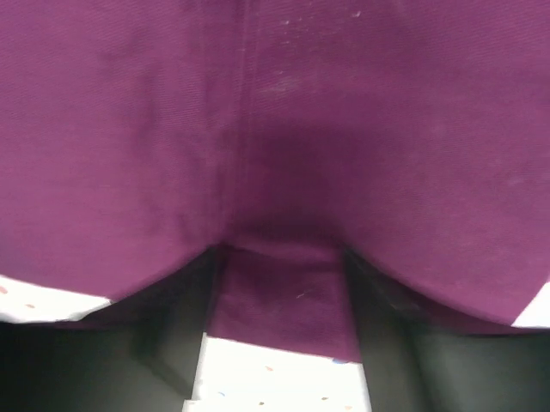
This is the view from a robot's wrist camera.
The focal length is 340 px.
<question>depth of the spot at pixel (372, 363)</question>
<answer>90 millimeters.</answer>
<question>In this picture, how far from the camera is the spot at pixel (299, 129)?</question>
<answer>118 millimeters.</answer>
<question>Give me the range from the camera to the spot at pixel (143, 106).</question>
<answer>120 millimeters.</answer>
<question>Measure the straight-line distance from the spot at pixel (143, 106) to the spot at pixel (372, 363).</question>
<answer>112 millimeters.</answer>
